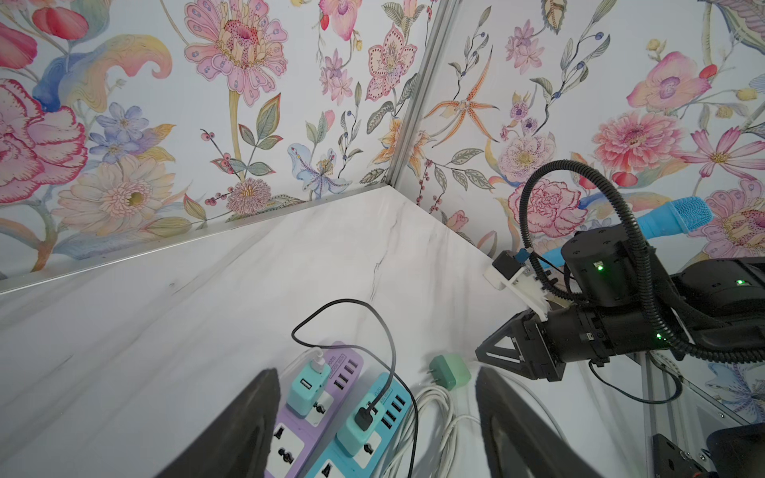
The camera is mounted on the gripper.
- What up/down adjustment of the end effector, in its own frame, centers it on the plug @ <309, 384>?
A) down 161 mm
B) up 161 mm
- A
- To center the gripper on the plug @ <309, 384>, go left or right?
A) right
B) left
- B
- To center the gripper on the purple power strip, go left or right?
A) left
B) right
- A
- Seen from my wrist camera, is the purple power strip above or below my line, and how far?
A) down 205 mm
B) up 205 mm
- A
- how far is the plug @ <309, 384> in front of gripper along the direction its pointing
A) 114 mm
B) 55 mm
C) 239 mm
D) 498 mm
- A
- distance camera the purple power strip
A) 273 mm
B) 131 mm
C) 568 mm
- A
